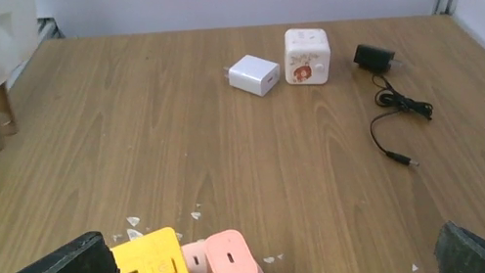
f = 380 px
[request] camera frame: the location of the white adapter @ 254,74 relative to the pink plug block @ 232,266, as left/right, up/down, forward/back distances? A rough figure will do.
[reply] 0 cm to the right, 15 cm up, 25 cm forward
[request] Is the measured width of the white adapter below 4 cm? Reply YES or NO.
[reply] NO
